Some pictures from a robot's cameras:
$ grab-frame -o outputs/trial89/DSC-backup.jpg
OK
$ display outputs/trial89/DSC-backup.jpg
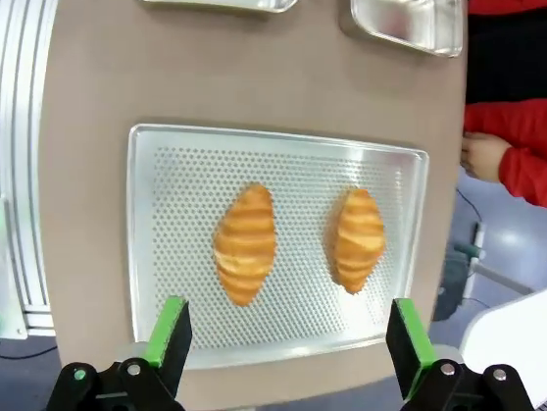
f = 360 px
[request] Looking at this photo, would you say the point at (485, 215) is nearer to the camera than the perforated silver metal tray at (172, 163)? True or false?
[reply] False
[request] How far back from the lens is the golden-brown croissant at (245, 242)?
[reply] Roughly 0.391 metres
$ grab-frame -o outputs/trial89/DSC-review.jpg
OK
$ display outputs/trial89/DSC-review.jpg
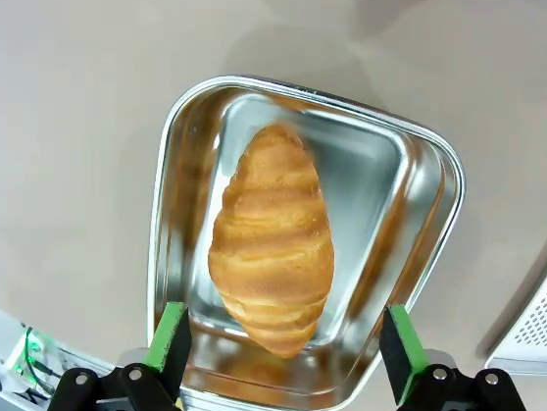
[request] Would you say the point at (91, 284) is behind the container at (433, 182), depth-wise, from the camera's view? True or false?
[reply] True
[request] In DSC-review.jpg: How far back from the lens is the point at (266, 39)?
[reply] Roughly 0.166 metres
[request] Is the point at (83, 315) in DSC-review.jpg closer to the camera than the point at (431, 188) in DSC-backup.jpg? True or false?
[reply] True
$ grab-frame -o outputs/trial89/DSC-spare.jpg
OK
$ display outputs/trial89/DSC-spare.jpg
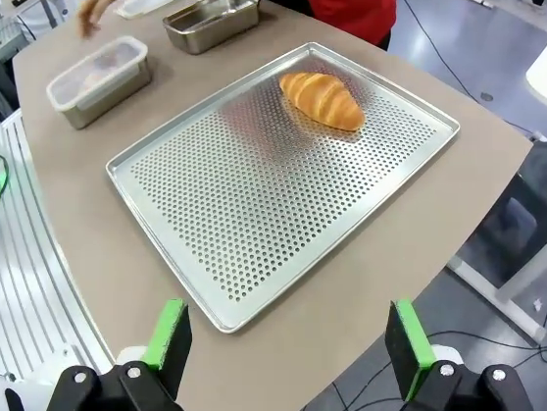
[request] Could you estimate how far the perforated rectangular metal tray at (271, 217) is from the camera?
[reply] Roughly 0.404 metres
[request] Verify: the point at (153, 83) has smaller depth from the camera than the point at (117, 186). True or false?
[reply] False
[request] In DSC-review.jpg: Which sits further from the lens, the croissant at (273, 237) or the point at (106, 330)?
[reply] The point at (106, 330)
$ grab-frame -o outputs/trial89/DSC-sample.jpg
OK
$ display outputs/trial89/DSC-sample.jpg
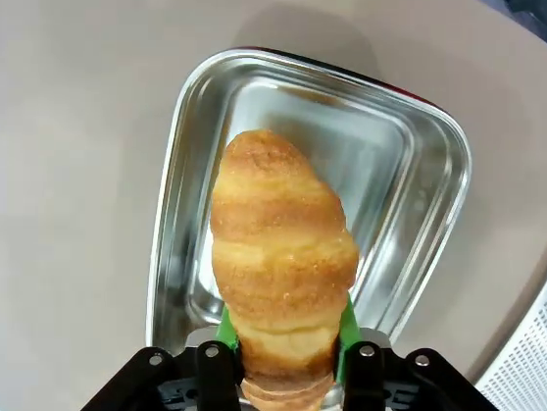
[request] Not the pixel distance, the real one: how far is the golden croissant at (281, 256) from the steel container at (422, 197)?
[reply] Roughly 0.103 metres
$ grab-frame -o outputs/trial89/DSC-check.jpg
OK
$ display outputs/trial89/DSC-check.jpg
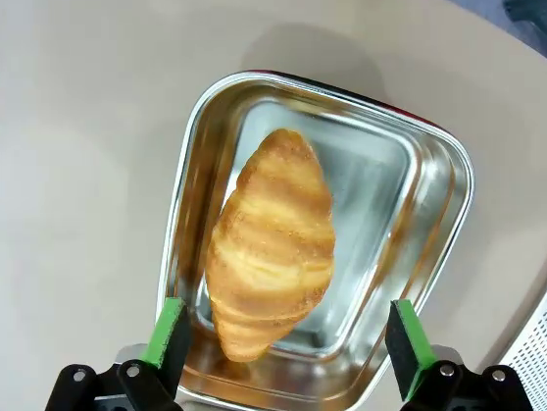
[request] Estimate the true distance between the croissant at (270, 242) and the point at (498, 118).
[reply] Roughly 0.153 metres
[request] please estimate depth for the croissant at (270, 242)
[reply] Roughly 0.167 metres
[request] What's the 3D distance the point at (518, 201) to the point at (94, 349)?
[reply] Roughly 0.348 metres
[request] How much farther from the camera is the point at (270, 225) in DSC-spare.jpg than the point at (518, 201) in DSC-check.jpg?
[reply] 0.204 metres
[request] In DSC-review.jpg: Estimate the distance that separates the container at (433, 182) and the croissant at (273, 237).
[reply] Roughly 0.081 metres
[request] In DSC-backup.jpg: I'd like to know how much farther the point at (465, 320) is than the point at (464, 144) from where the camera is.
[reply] Roughly 1.292 metres
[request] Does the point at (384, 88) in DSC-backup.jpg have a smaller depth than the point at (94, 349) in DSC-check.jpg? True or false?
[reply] False
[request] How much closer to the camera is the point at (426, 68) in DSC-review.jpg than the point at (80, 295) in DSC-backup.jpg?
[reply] 0.218 metres
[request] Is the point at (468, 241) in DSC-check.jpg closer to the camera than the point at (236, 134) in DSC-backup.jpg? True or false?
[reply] True
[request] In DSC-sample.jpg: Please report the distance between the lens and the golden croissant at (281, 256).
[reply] Roughly 0.103 metres
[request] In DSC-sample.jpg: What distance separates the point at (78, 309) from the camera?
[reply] Roughly 0.249 metres
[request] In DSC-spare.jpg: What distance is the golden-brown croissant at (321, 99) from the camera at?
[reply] Roughly 0.450 metres
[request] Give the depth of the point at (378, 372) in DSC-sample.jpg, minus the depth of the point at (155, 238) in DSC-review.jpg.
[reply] -0.069 metres
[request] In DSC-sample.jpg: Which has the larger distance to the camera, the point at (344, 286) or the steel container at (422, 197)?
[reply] The steel container at (422, 197)
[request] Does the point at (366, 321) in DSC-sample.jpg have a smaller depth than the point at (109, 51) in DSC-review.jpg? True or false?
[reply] False
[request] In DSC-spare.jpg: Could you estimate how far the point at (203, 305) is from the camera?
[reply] Roughly 0.342 metres
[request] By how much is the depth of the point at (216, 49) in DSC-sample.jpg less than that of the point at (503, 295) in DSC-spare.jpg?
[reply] 0.888 metres
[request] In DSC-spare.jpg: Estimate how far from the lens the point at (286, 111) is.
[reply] Roughly 0.499 metres
